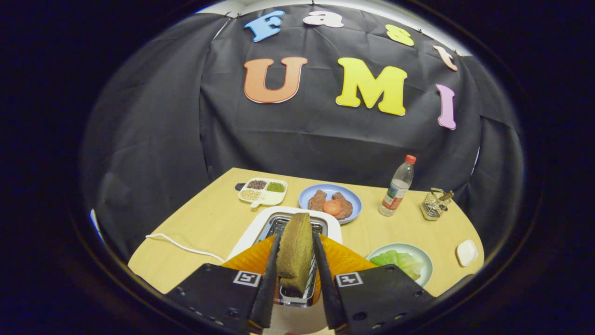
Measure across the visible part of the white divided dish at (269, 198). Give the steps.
Actual size ≈ 17.0 cm
Edge pixels: (238, 192), (286, 192)
Size in pixels = 286 − 238 = 48 px
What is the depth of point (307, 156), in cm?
74.0
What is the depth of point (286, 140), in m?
0.720
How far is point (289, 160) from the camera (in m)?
0.760
